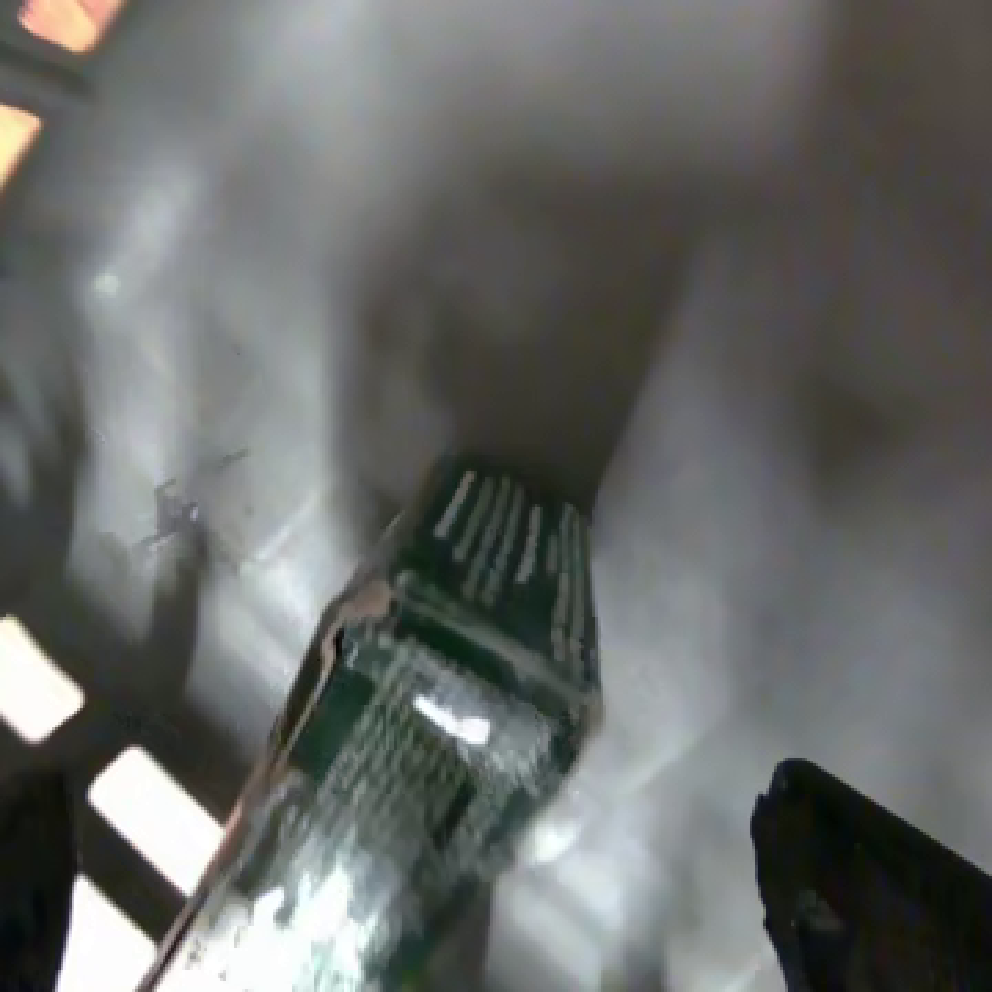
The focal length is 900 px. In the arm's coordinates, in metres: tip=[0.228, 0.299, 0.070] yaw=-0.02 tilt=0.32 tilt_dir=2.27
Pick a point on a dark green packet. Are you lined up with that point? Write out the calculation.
Dark green packet: at (445, 693)
Going straight down, the gripper lands at: (399, 813)
Error right in the picture ~ 0.006 m
Error up in the picture ~ 0.020 m
Picture right, in the arm's axes = (cos(yaw), sin(yaw)) = (cos(-0.02), sin(-0.02)) = (1.000, -0.020)
Picture up, in the arm's axes = (-sin(yaw), cos(yaw)) = (0.020, 1.000)
Move = error right * picture right + error up * picture up = 0.006 * (1.000, -0.020) + 0.020 * (0.020, 1.000) = (0.006, 0.020) m
Goal = tip + move = (0.228, 0.299) + (0.006, 0.020) = (0.234, 0.319) m
Distance to move = sqrt(0.006**2 + 0.020**2) = 0.021 m
Lined up (within 0.02 m)? 0.021 >= 0.02, so no
